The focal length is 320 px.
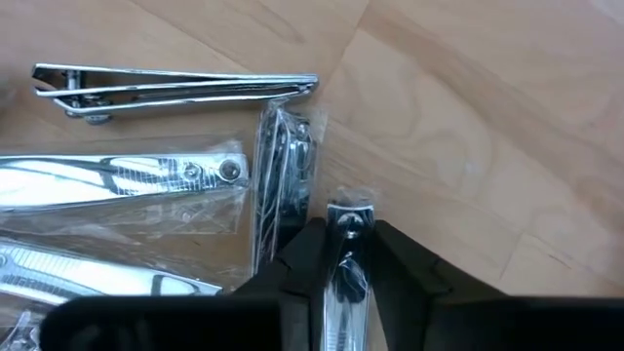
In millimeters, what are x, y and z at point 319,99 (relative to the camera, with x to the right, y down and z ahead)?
(2, -22, 89)

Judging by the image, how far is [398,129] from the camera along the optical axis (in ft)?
0.31

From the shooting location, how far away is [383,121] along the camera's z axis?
0.09m

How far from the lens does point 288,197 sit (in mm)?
91

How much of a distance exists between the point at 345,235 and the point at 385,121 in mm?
35

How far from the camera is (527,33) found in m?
0.10

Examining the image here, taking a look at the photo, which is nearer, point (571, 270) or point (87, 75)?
point (87, 75)

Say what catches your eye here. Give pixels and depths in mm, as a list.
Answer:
- unwrapped clipper (176, 86): 88 mm

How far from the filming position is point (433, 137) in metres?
0.10

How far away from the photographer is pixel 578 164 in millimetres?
105

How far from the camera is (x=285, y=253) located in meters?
0.08

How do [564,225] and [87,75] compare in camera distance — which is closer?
[87,75]

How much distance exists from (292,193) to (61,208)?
0.212ft

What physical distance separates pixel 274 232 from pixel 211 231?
0.02 m

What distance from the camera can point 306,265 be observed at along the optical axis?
0.07m

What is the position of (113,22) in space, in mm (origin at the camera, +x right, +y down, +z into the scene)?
(-56, -43, 88)
